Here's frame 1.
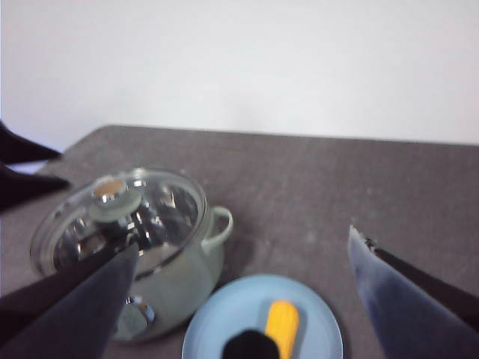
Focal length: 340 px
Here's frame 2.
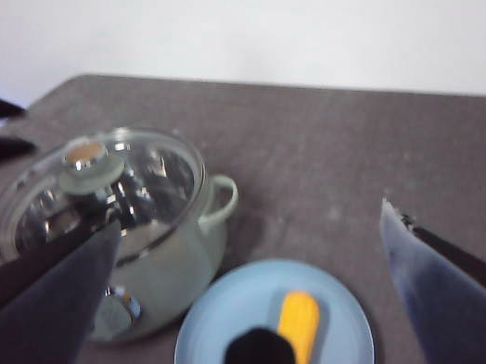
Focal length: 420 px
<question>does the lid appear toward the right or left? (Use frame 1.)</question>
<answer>Left.</answer>
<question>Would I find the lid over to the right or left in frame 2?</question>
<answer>Left.</answer>
